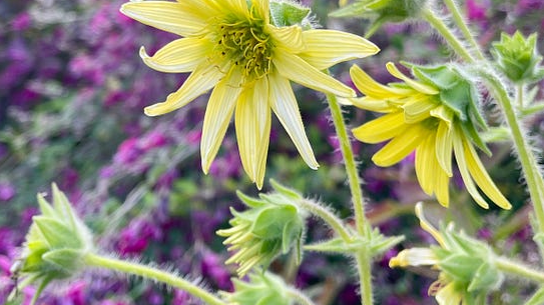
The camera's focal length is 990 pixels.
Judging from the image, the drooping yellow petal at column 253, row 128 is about 27 millimeters long.
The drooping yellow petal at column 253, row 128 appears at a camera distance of 258 millimeters.
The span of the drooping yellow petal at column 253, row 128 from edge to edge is 9 millimeters.
